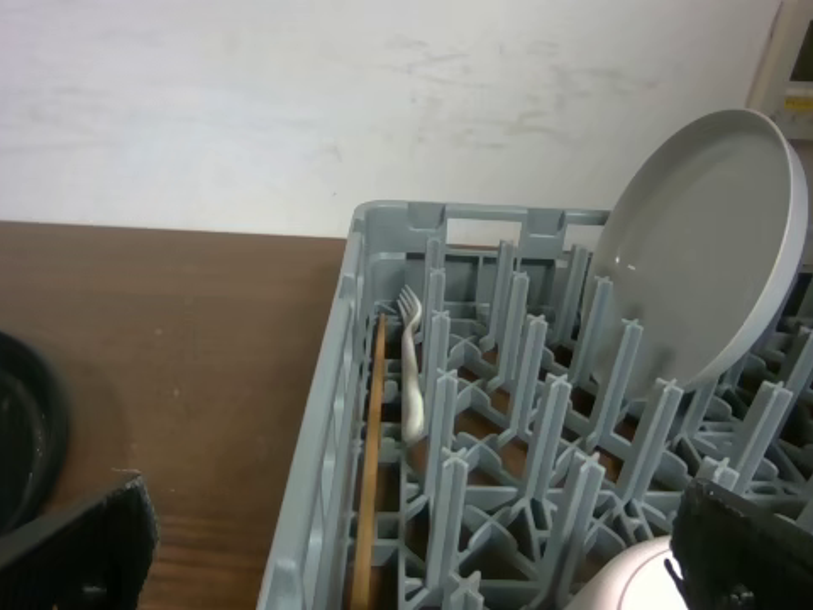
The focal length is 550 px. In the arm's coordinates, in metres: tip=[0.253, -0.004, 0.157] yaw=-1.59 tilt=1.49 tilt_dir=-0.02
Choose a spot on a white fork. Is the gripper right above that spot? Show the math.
White fork: at (410, 366)
Spot straight below the gripper: below the image
Gap right in the image ≈ 0.002 m
Gap up in the image ≈ 0.236 m
Image right, in the arm's axes = (cos(yaw), sin(yaw)) = (cos(-1.59), sin(-1.59)) = (-0.019, -1.000)
Image up, in the arm's axes = (-sin(yaw), cos(yaw)) = (1.000, -0.019)
Move = gap right × image right + gap up × image up = 0.002 × (-0.019, -1.000) + 0.236 × (1.000, -0.019) = (0.236, -0.006) m
Target = tip + move = (0.253, -0.004) + (0.236, -0.006) = (0.489, -0.010) m
Distance to move = √(0.236² + (-0.006)²) = 0.236 m
Lined up (within 0.02 m)? 0.236 ≥ 0.02, so no
